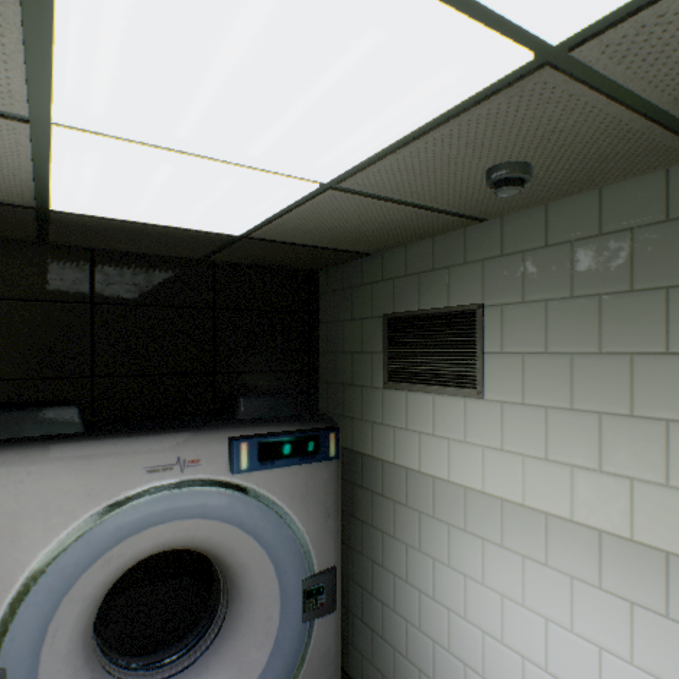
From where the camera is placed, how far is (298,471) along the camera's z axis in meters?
2.80

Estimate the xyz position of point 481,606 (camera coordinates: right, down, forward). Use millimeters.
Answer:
(768, 1441, 2462)

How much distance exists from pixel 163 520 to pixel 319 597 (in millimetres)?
1109

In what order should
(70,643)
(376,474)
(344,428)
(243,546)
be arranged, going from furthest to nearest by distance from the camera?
(344,428), (376,474), (243,546), (70,643)

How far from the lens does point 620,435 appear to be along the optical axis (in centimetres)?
189

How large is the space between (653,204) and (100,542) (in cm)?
282

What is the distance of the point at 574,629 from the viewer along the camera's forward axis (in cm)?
203

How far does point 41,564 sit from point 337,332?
2394 mm

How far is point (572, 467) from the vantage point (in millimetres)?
2055

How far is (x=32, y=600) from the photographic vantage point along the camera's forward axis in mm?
2027

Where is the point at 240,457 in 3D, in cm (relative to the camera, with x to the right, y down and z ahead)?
(-55, 66, 254)

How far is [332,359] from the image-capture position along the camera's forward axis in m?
3.79

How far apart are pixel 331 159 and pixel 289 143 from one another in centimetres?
19

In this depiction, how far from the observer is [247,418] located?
9.24 ft

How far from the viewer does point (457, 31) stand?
1005mm

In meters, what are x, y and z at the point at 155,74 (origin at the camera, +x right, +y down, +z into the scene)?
(-0.45, -0.65, 1.15)

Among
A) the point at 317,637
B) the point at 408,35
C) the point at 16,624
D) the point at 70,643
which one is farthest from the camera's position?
the point at 317,637

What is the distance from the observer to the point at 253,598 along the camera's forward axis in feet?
8.94

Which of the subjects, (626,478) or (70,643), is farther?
(70,643)

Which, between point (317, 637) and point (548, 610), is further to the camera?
point (317, 637)

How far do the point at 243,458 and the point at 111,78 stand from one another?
1.91 meters

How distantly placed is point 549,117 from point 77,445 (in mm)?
2368

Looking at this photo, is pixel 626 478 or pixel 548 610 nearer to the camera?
pixel 626 478
